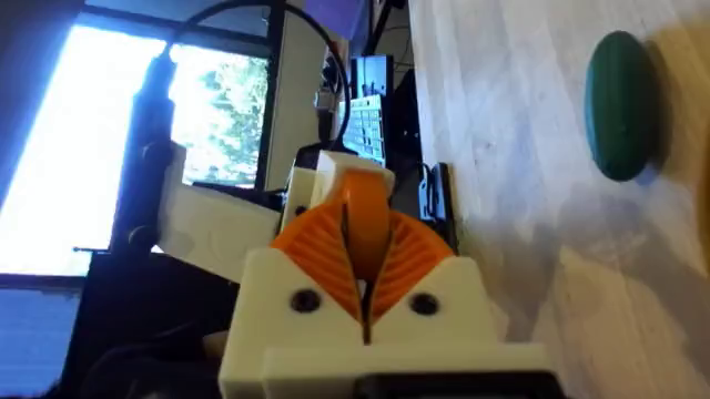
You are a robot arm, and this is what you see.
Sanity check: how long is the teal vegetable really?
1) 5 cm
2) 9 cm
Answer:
2) 9 cm
